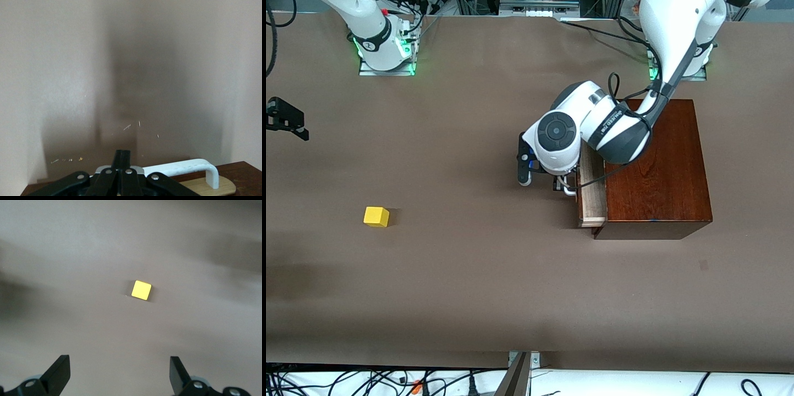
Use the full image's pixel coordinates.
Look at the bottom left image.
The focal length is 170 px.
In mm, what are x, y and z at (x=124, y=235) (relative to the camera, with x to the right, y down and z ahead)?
(-20, -204, 553)

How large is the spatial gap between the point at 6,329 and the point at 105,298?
396 mm

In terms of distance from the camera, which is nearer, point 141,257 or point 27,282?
point 141,257

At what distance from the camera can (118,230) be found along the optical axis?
1.815 feet

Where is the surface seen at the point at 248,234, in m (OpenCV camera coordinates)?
(0.359, -0.197, 0.515)

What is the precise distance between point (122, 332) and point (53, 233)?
0.414 metres

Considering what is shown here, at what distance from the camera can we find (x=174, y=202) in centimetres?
52.6

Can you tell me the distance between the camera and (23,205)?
22.62 inches

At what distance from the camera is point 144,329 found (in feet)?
1.912

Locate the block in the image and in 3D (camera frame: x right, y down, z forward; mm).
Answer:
(141,290), at (32, -22, 522)

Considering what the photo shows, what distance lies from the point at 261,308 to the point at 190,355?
0.274 m

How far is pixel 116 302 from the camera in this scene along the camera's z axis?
58.2 cm

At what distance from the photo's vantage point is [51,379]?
0.116 m

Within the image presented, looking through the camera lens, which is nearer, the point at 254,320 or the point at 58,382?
the point at 58,382

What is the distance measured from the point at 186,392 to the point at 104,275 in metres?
0.507

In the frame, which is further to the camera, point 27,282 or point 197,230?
point 27,282

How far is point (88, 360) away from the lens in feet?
2.024

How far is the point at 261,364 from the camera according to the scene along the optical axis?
0.556 metres
